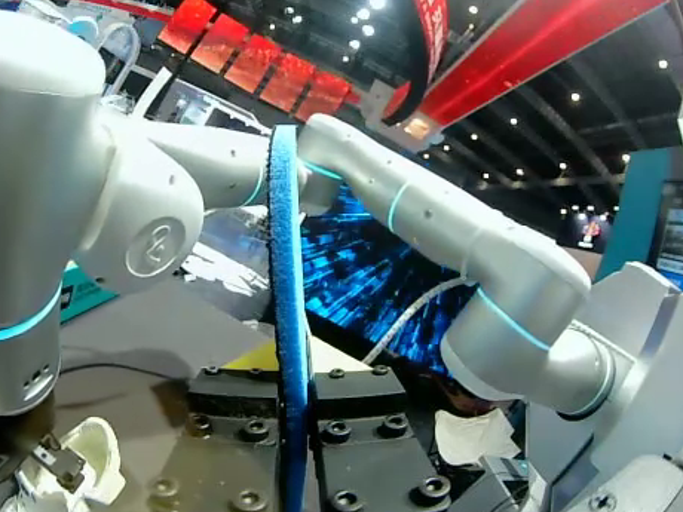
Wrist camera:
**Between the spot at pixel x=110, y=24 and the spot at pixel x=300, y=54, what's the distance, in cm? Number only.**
412.2

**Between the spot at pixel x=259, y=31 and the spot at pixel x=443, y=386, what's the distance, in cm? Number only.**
737.2

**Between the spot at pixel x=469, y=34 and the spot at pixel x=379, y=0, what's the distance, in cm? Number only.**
160.7

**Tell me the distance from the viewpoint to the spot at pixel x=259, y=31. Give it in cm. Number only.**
546.3

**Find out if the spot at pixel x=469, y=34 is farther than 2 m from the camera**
Yes

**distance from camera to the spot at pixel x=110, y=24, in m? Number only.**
3.200

